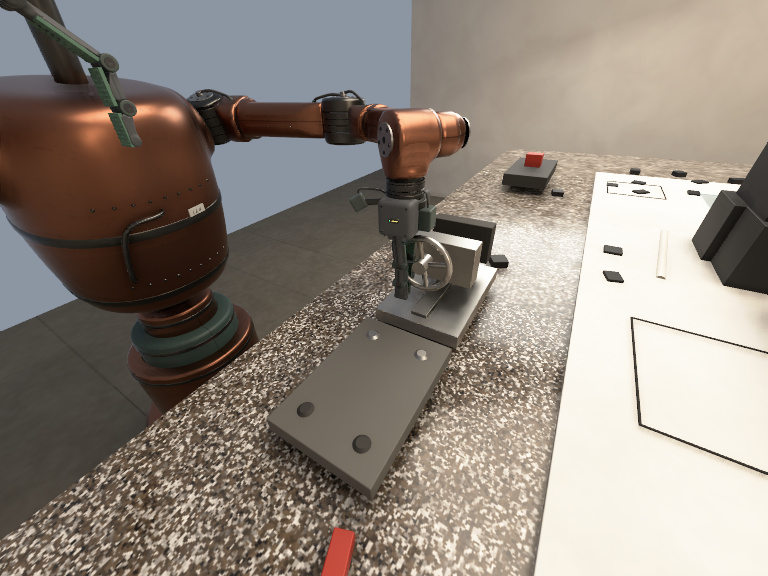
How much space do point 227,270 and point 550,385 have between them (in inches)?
92.16

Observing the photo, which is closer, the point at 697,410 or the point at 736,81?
the point at 697,410

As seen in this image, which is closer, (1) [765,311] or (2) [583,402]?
(2) [583,402]

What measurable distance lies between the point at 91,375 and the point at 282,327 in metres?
1.523

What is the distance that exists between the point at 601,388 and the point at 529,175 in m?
1.077

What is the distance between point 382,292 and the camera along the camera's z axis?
2.513 feet

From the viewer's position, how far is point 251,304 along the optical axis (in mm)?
1946

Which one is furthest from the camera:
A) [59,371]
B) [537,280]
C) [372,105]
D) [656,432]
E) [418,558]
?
[59,371]

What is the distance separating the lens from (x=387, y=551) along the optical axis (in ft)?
1.135

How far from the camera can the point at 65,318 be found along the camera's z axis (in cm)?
188.7

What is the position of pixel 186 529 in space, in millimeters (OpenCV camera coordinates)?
(-240, 294, 369)

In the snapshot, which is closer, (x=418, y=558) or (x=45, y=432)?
(x=418, y=558)

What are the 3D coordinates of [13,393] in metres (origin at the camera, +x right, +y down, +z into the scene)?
(-1.744, 0.497, 1.429)

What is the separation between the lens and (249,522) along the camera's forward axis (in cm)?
37.3

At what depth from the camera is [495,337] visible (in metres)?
0.622

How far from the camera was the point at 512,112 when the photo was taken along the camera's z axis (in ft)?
9.142

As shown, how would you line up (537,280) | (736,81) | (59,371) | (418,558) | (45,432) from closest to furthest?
(418,558)
(537,280)
(45,432)
(59,371)
(736,81)

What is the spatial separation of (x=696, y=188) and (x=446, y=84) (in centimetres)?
238.3

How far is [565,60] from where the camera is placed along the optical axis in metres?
2.430

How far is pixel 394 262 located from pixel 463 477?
1.126ft

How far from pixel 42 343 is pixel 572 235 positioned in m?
2.681

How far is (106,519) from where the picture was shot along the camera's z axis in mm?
380

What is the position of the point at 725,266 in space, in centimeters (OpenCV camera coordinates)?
(82.5, -5.2, 73.3)
